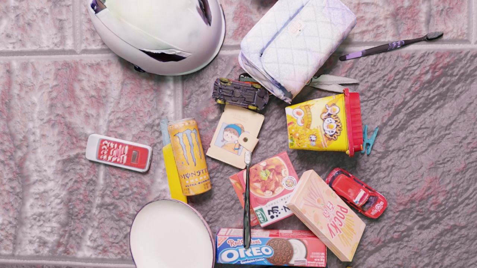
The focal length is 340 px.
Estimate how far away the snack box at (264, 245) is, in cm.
65.7
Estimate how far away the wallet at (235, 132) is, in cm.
67.1
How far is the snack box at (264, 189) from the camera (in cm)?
65.8
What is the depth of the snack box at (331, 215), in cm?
62.0
